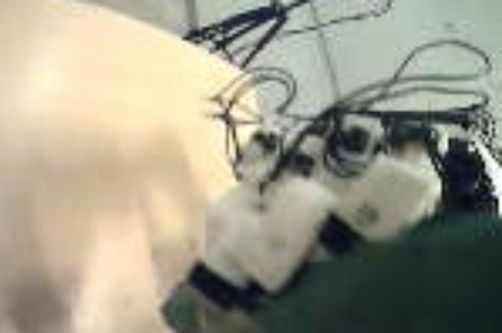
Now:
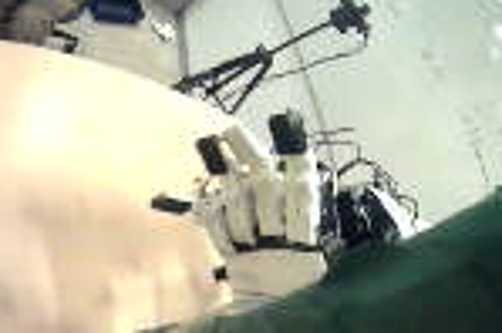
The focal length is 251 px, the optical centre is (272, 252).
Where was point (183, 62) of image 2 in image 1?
[191, 15]
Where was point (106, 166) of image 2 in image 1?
[105, 112]
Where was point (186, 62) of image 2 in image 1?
[195, 15]
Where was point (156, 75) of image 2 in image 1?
[163, 26]
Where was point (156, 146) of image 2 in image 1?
[160, 94]
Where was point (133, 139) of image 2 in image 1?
[135, 85]
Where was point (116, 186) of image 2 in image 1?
[114, 134]
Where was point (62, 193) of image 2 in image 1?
[56, 140]
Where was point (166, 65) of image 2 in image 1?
[173, 18]
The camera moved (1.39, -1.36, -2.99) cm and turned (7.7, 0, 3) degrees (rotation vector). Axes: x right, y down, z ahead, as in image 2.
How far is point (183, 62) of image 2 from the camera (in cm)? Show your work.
Match in image 1: (191, 15)
Lens distortion: too large to triangulate
Depth ≈ 152.6 cm
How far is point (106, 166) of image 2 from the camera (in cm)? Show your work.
Match in image 1: (105, 112)
Lens distortion: too large to triangulate
Depth ≈ 38.5 cm
